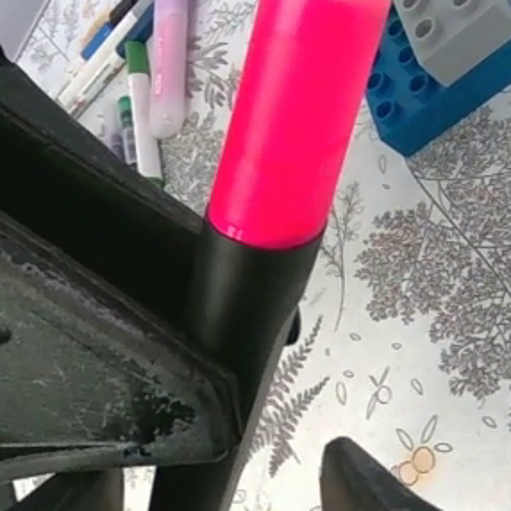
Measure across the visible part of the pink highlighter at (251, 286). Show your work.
Real size ≈ 1.5 cm
Endpoints: (194, 272), (298, 298)
Size in pixels = √((298 − 194)² + (298 − 272)²) = 107 px
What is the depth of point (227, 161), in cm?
10.1
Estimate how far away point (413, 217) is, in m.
0.308
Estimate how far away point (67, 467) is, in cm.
11.8
